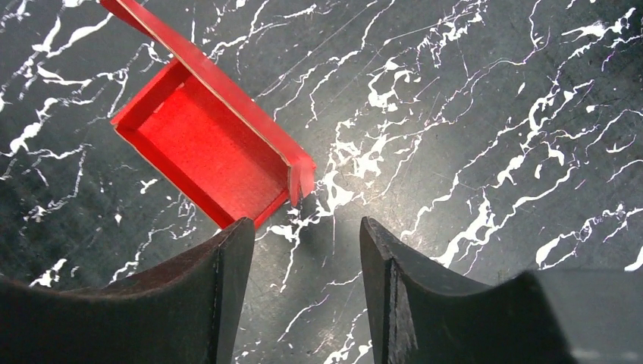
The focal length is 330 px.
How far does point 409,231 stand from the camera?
0.261 metres

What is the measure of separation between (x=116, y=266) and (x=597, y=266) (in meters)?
0.385

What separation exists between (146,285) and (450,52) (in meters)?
0.272

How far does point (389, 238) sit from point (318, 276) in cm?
15.8

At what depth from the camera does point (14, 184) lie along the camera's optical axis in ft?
0.839

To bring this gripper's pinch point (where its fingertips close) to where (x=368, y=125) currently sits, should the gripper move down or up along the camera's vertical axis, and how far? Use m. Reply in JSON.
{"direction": "up", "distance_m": 0.065}

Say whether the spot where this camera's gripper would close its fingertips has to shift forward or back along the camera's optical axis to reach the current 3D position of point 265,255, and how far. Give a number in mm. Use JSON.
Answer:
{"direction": "forward", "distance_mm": 109}

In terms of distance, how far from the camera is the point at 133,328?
0.054m

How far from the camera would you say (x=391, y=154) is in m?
0.262

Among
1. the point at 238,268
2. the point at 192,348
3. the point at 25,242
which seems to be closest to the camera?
the point at 192,348

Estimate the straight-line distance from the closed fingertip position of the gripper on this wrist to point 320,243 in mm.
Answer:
114

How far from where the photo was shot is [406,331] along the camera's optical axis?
7.3cm

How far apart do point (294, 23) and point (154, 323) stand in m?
0.255

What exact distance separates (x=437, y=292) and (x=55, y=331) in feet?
0.193

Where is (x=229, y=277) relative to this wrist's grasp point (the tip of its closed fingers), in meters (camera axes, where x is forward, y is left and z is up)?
(-0.041, 0.023, -0.013)

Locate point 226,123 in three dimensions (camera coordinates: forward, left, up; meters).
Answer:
(0.259, 0.076, 0.048)

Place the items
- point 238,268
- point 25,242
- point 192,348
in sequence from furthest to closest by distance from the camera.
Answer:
point 25,242, point 238,268, point 192,348

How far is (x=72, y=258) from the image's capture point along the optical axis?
0.255 m

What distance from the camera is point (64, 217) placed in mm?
256

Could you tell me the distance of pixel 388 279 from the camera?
0.091m

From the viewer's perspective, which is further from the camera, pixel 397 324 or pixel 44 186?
pixel 44 186

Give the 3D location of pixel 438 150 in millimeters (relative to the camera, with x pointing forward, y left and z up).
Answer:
(263, -93, 28)

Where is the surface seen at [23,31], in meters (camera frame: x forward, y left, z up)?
(0.258, 0.237, 0.122)

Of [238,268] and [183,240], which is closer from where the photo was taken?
[238,268]

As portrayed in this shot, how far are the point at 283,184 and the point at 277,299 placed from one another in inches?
3.55

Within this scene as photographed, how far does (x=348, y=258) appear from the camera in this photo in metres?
0.260
